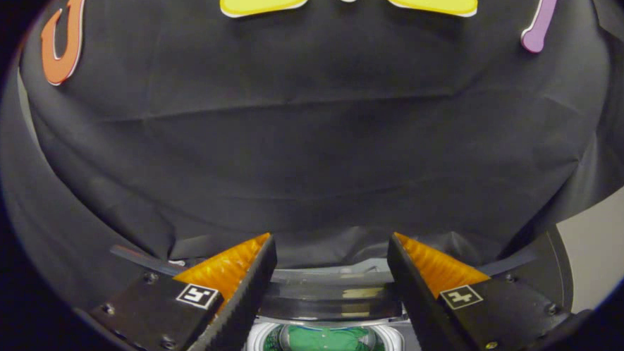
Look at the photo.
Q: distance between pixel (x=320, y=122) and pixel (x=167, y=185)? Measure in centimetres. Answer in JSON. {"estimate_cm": 45.3}
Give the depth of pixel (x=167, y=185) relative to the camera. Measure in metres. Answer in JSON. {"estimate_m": 0.522}
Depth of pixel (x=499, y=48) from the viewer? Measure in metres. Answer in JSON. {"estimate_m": 0.237}
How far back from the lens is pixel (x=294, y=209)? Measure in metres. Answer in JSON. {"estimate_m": 0.617}
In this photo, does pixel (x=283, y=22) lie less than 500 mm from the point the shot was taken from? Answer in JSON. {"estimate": true}
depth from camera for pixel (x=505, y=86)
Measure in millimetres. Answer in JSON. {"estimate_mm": 305}
